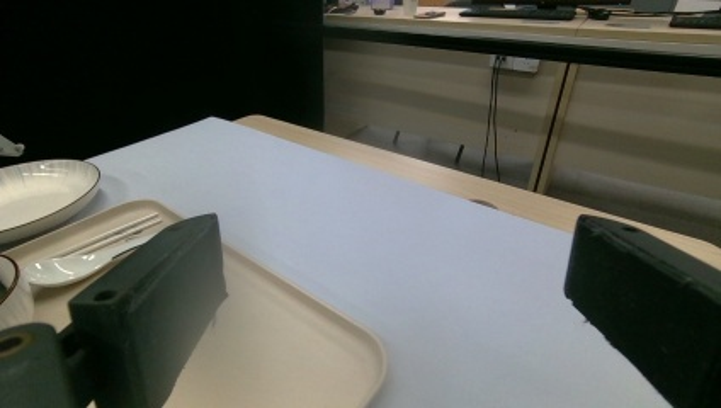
Please estimate how far point (636, 82) lies from point (533, 305). Measure in inches. Answer in a sentence.
Taking depth into account, point (636, 82) and point (533, 305) are 49.9in apart.
I want to know how far point (305, 378) is from point (597, 123). Measure in inches. Answer in a sentence.
A straight line from point (305, 378) to point (597, 123) would be 57.1in long.
Point (597, 123) or point (533, 305): which one is farther away from the camera? Answer in a sentence.
Of the pair point (597, 123) and point (533, 305), the one farther out is point (597, 123).
Who's farther from the camera here, point (505, 107) or point (636, 82)? Answer in a sentence.
Comparing point (636, 82) and point (505, 107), the more distant object is point (505, 107).
Which sits in front relative to the camera, point (305, 378) or point (310, 181)? Answer in a sentence.
In the depth comparison of point (305, 378) and point (310, 181), the closer one is point (305, 378).
Could you tell me how far apart point (318, 323) and point (505, 107) really are? Measure in inches. Answer in a sentence.
The straight-line distance between point (318, 323) and point (505, 107) is 55.3in.
Where along the depth axis is point (318, 323), counting from the camera? Measure in inches. Answer in a sentence.
Along the camera's viewing axis, point (318, 323) is 11.6in out.
